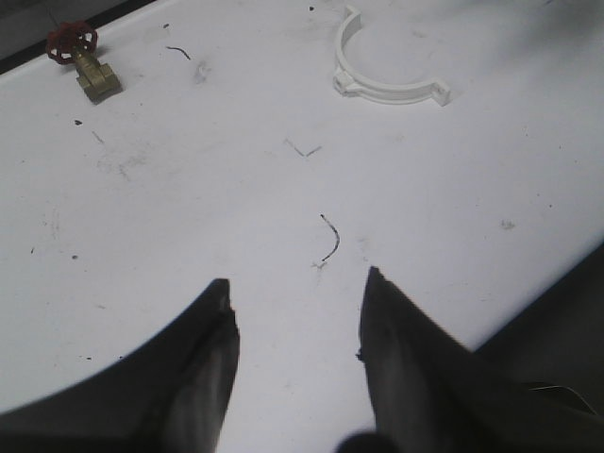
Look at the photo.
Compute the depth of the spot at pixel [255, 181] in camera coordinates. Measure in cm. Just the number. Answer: 40.7
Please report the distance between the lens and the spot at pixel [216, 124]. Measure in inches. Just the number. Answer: 17.4
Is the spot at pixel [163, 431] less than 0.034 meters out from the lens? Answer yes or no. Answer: No
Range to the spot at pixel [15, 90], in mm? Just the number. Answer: 475
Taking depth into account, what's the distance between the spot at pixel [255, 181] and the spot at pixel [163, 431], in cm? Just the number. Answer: 34.6
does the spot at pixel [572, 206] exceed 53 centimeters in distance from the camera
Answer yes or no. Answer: No
